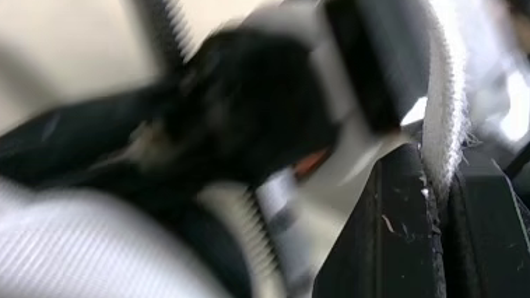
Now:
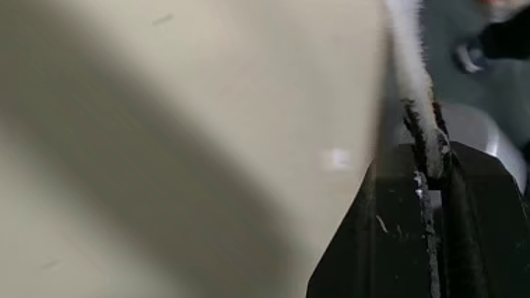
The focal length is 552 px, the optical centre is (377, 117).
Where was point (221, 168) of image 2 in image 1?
out of view
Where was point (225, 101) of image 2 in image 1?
out of view
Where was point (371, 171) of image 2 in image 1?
on the gripper
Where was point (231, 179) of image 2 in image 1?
out of view
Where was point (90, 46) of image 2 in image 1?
out of view
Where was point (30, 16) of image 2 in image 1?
out of view
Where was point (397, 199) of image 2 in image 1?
on the gripper
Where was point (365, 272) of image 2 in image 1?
on the gripper
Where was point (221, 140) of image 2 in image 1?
out of view
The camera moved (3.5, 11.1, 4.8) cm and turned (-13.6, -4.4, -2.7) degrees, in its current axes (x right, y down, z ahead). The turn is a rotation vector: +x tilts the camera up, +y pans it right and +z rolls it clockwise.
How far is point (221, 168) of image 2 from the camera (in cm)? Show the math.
In image 1: out of view, so can't triangulate
Depth ≈ 13.9 cm
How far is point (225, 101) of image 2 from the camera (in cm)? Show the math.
In image 1: out of view, so can't triangulate
Depth ≈ 14.9 cm
